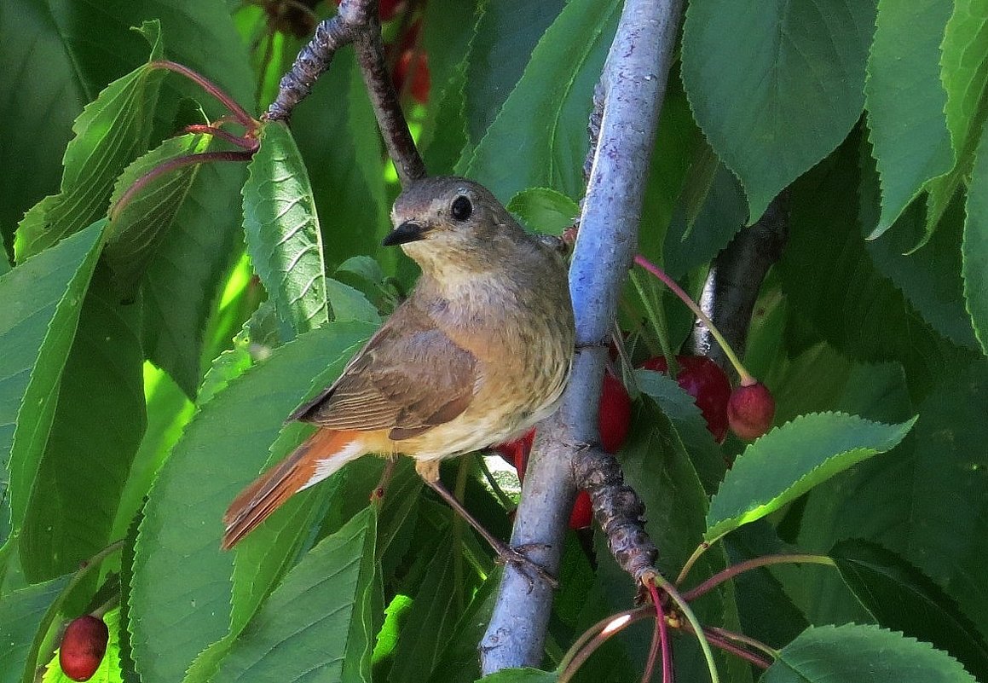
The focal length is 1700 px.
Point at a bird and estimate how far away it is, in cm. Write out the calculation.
Pixel: (441, 354)
Opposite edges: (230, 546), (535, 238)
Size in the image = √((535 - 230)² + (546 - 238)²) = 433 px
True size ≈ 11.9 cm
Depth = focal length × true size / size in the image = 1700 × 11.9 / 433 = 46.7 cm
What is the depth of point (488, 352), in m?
0.471
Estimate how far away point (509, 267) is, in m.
0.478
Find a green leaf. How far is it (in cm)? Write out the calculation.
Pixel: (88, 437)
Opposite edges: (55, 573), (106, 274)
Size in the image = √((106 - 55)² + (573 - 274)²) = 303 px
True size ≈ 8.5 cm
Depth = focal length × true size / size in the image = 1700 × 8.5 / 303 = 47.7 cm
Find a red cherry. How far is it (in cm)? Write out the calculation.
Pixel: (702, 387)
Opposite edges: (664, 355), (726, 434)
Size in the image = √((726 - 664)² + (434 - 355)²) = 100 px
True size ≈ 2.9 cm
Depth = focal length × true size / size in the image = 1700 × 2.9 / 100 = 49.3 cm
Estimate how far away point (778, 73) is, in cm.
41.8
